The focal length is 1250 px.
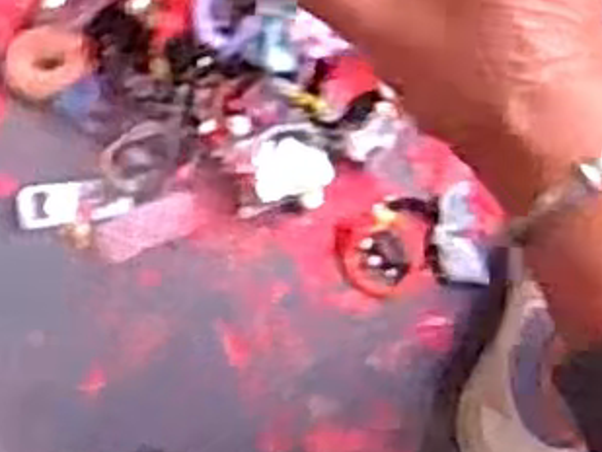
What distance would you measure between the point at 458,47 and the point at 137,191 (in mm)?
526

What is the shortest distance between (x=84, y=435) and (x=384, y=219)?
25.2 centimetres

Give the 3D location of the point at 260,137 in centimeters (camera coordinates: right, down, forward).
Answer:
(-2.7, -6.0, 83.9)

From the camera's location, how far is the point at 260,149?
83.5 cm

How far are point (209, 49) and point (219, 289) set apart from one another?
0.167 metres

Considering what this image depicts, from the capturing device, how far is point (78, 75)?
835 mm

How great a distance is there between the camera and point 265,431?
34.49 inches

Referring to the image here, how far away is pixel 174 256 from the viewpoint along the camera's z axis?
854mm

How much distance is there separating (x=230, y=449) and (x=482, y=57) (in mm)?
577

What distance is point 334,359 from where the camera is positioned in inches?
34.74

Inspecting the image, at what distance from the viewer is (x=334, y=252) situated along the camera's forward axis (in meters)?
0.873

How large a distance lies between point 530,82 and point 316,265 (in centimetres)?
53.8

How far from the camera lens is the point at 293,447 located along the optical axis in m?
0.858

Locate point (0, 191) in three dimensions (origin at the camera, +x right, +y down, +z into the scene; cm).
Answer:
(-19.9, -2.3, 82.9)

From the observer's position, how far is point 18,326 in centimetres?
82.9

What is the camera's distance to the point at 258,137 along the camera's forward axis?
33.06 inches

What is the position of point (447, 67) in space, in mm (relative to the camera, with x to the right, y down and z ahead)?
(40, -44, 345)

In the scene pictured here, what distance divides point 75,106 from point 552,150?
1.810 feet
